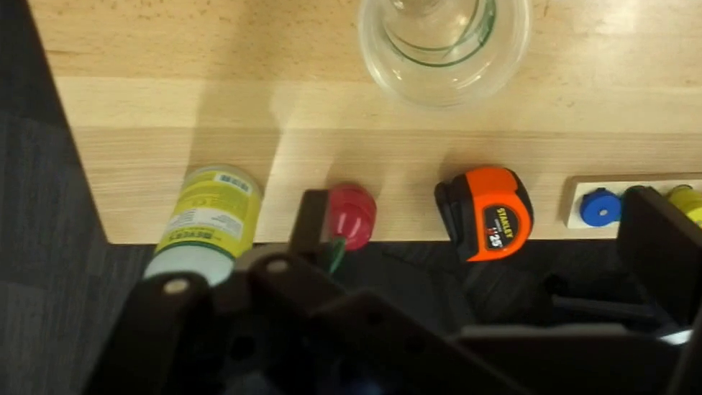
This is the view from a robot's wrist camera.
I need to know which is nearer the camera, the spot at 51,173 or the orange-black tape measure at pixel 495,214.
the orange-black tape measure at pixel 495,214

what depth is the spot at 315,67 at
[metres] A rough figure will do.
0.42 metres

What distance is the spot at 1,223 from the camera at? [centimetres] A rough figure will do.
158 centimetres

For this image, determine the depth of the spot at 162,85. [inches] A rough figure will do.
17 inches

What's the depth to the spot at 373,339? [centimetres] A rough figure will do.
8 centimetres

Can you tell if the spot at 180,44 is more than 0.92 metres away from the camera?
no

